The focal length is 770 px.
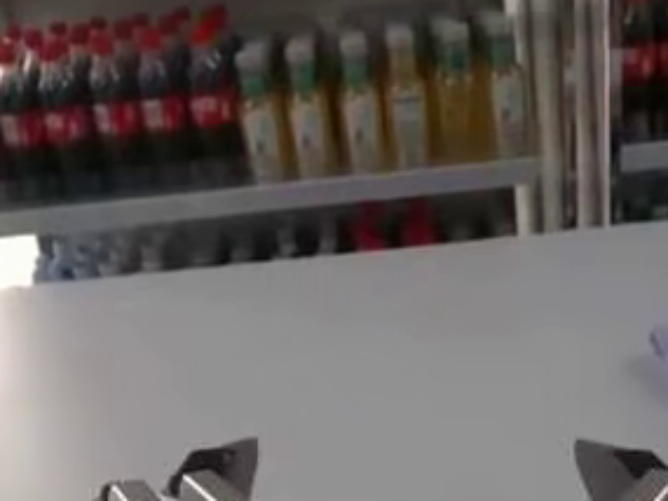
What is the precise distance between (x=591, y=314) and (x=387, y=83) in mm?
710

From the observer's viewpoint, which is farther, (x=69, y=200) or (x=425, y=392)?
(x=69, y=200)

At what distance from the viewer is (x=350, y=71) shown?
1115 millimetres

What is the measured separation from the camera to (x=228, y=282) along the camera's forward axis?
608mm

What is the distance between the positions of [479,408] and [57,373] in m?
0.271

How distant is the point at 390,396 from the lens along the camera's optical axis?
0.425 meters

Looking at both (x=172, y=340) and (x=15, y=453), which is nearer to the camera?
(x=15, y=453)

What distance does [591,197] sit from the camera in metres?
1.039

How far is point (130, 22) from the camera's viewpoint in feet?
4.033

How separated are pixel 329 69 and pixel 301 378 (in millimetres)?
776

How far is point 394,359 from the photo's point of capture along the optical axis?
464 mm

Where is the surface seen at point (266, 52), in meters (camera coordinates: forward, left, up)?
(1.132, 0.097, 0.287)

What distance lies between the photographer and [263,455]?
0.389 meters

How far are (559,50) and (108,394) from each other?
777mm

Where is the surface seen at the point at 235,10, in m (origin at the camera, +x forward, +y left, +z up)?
(1.401, 0.175, 0.431)

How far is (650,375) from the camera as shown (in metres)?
0.411

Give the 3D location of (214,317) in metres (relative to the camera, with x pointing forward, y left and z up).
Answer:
(0.549, 0.084, -0.047)

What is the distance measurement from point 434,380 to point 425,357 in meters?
0.029

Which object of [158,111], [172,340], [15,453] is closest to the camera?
[15,453]

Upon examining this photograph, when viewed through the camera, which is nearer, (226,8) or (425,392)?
(425,392)

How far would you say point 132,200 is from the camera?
115.6cm

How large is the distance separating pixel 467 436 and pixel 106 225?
90.2 cm

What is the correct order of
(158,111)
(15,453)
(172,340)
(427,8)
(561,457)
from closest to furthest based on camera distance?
(561,457)
(15,453)
(172,340)
(158,111)
(427,8)
